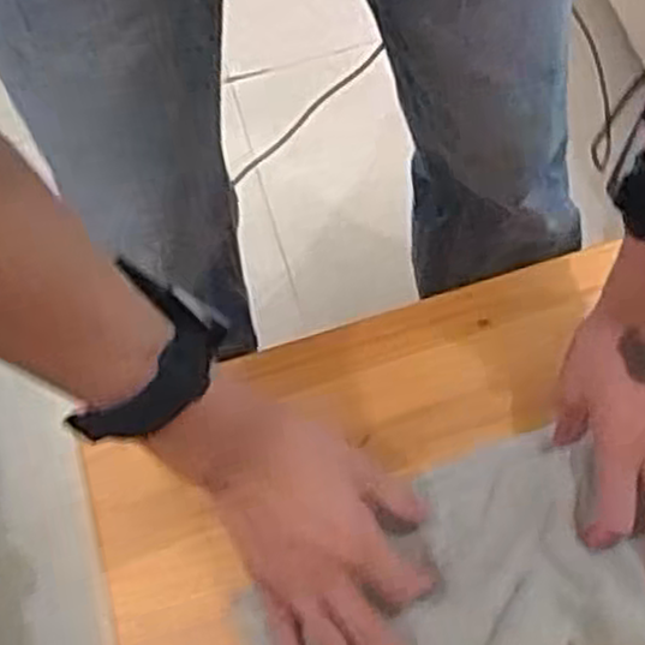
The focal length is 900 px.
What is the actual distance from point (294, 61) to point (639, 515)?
720mm

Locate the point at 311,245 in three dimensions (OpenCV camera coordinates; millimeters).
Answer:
(-14, -114, 1376)

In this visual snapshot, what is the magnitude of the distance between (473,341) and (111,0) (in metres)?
0.304

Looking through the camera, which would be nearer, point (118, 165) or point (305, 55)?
point (118, 165)

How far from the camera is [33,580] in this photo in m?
1.231

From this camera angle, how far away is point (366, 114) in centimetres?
139.0

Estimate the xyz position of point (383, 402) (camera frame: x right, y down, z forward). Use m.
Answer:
(0.040, 0.052, 0.585)

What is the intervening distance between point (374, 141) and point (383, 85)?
0.087 meters

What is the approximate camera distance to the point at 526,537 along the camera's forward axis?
52.5 cm

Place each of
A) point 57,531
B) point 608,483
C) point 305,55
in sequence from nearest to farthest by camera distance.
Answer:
1. point 608,483
2. point 305,55
3. point 57,531

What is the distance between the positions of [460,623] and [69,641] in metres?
0.835

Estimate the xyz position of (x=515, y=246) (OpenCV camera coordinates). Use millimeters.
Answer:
(199, -78, 922)

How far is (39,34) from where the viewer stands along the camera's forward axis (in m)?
0.561

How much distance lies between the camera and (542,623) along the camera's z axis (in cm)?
49.4

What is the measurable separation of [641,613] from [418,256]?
0.508 meters

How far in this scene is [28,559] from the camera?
49.09 inches

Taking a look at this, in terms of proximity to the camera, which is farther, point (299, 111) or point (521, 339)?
point (299, 111)

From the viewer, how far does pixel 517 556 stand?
1.708 ft

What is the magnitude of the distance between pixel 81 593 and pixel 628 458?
945 millimetres

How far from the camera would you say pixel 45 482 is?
1302 millimetres

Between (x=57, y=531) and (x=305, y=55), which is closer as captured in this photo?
(x=305, y=55)

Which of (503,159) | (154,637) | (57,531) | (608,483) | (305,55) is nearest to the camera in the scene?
(608,483)

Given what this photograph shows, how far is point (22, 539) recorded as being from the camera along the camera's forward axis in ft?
4.127
